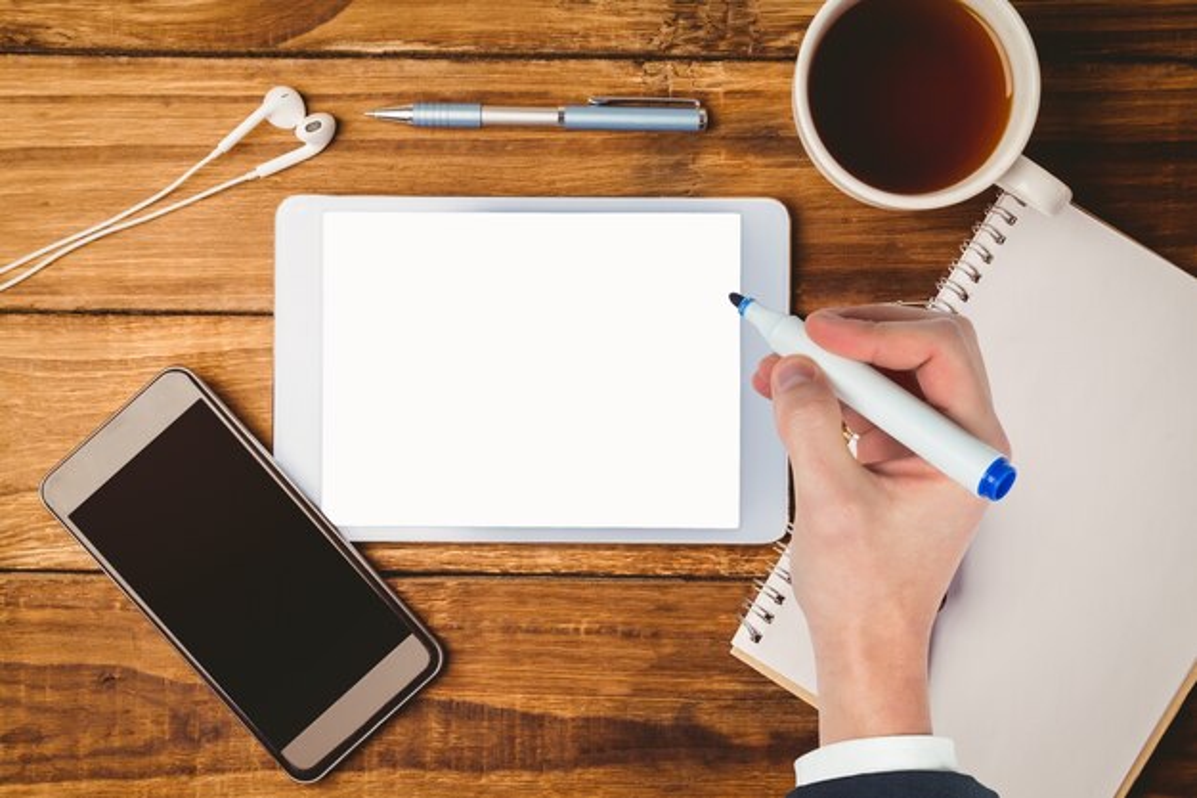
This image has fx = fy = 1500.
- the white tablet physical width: 137 millimeters.
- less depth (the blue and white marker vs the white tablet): The blue and white marker.
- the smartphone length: 163 millimeters.
